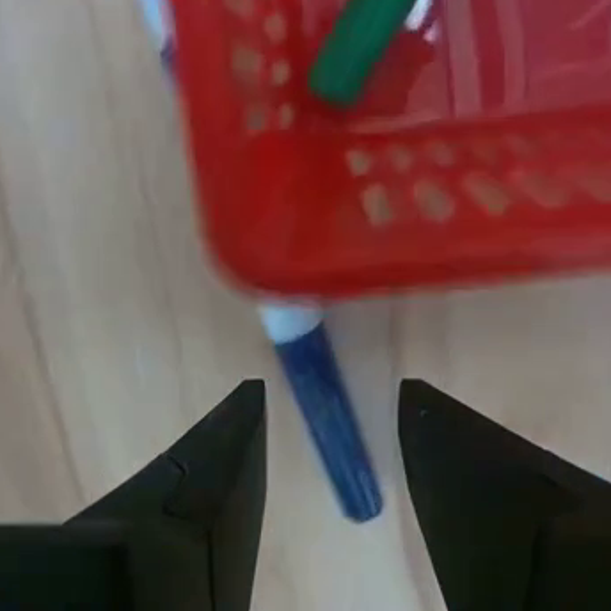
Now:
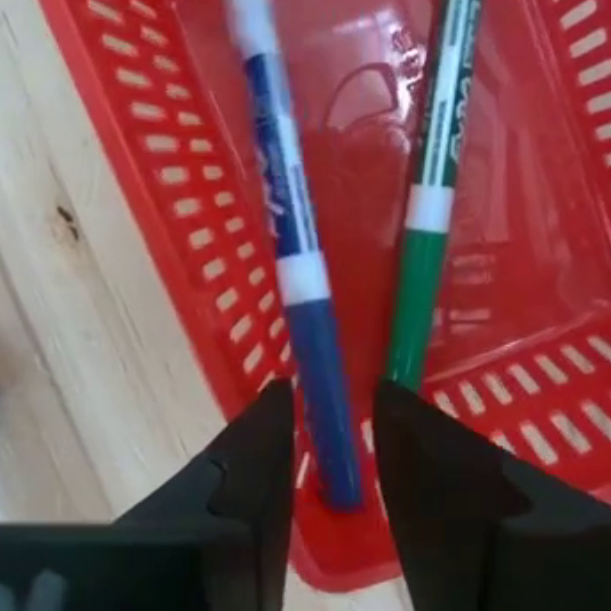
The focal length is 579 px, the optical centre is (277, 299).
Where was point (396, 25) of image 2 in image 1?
out of view
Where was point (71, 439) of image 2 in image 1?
out of view
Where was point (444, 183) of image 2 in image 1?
out of view
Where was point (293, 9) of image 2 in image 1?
out of view
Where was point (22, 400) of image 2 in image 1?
out of view
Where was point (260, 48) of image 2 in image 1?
out of view
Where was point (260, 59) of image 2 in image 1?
out of view
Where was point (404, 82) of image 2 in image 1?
out of view
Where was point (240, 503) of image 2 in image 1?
on the gripper
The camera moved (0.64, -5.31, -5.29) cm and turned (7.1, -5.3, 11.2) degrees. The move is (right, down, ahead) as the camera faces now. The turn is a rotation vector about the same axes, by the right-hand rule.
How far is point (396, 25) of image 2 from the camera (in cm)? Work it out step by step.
Same point in image 1: out of view, so can't triangulate
Depth ≈ 14.8 cm
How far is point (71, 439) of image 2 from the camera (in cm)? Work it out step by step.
Same point in image 1: out of view, so can't triangulate
Depth ≈ 17.5 cm
